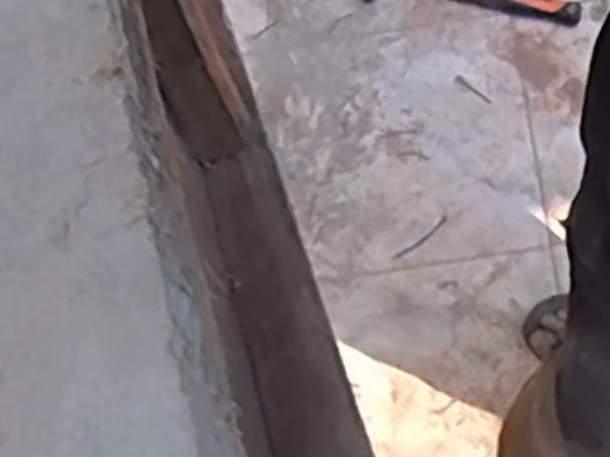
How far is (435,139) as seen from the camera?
1480 millimetres

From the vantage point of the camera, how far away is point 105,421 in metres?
0.177

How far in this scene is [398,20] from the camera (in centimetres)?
155.3

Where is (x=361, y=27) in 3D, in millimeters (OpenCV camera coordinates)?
(92, -335, 1568)

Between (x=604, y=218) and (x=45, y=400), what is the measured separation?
42.2 cm

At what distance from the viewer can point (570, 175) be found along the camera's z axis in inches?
54.97

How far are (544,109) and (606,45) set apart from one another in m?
0.896

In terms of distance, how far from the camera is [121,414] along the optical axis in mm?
177

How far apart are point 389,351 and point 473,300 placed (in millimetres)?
138

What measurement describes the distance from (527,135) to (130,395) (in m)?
1.319

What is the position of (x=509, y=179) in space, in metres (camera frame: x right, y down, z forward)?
(0.310, -0.072, 1.424)

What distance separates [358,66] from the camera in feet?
5.082

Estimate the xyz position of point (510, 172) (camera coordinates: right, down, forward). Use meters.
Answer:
(0.313, -0.084, 1.426)

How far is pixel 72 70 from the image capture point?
0.792 ft

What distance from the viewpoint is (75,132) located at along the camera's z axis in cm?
22.8

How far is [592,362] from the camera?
587mm
